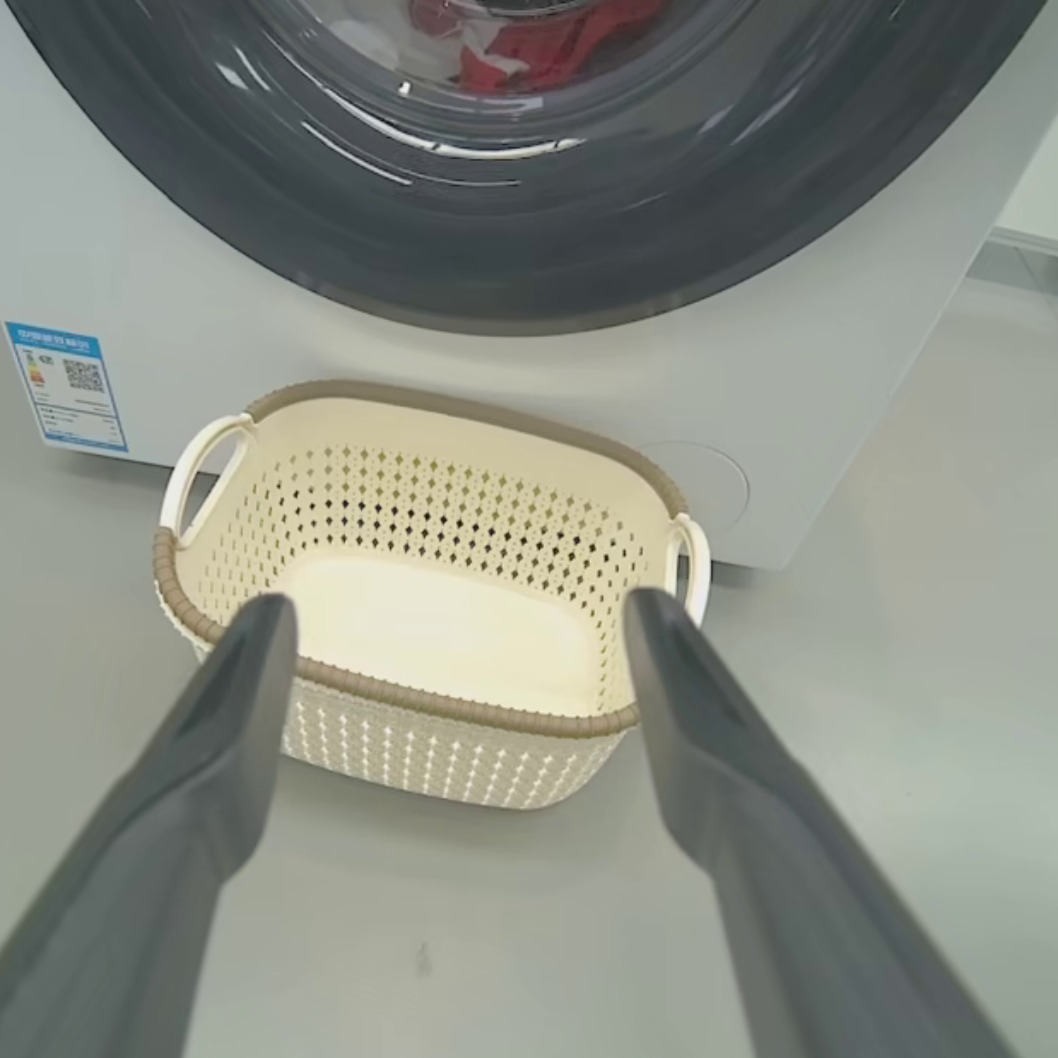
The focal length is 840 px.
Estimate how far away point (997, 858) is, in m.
0.54
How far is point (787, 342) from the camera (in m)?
0.49
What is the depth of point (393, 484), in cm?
59.3
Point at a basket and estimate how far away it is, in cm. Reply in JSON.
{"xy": [452, 525], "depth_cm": 60.8}
